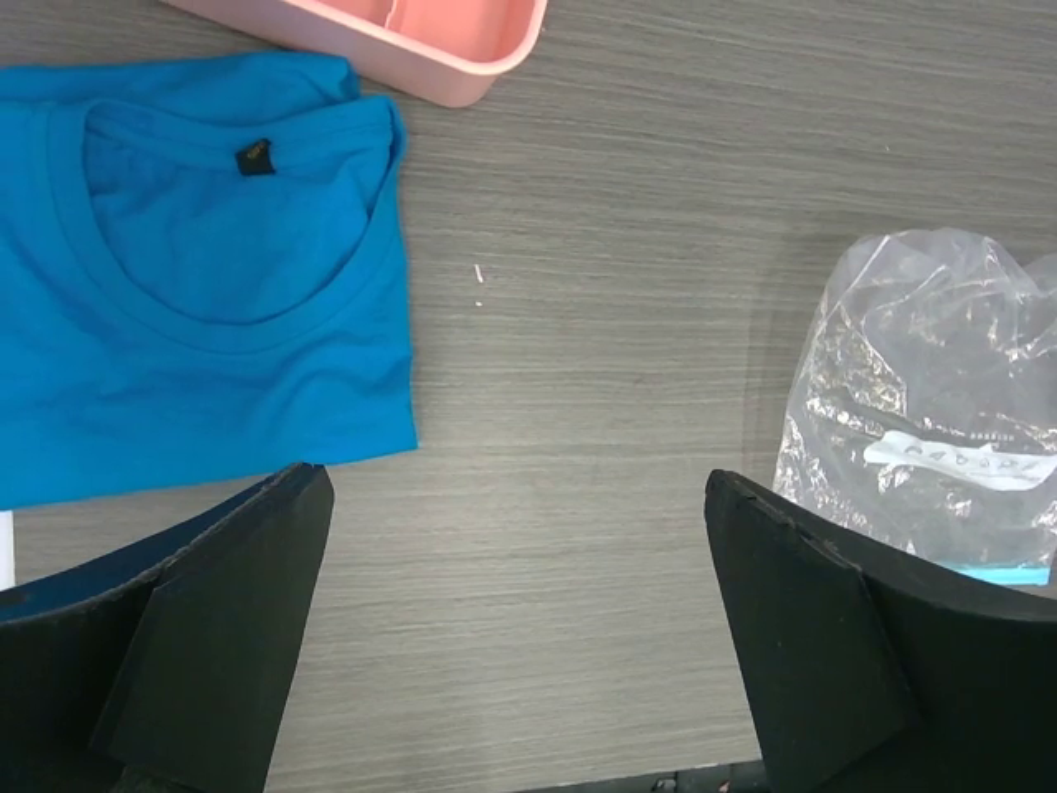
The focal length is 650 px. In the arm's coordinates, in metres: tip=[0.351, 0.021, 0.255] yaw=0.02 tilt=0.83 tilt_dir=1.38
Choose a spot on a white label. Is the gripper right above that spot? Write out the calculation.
White label: at (993, 470)
Spot straight below the gripper: (427, 403)
Gap right in the image ~ 0.364 m
Gap up in the image ~ -0.045 m
Image right, in the arm's axes = (cos(yaw), sin(yaw)) = (cos(0.02), sin(0.02)) = (1.000, 0.020)
Image up, in the arm's axes = (-sin(yaw), cos(yaw)) = (-0.020, 1.000)
Move = gap right * image right + gap up * image up = 0.364 * (1.000, 0.020) + (-0.045) * (-0.020, 1.000) = (0.365, -0.038) m
Target = tip + move = (0.351, 0.021) + (0.365, -0.038) = (0.716, -0.017) m
Distance to move = sqrt(0.365**2 + (-0.038)**2) = 0.367 m
Lined up (within 0.02 m)? 0.367 >= 0.02, so no
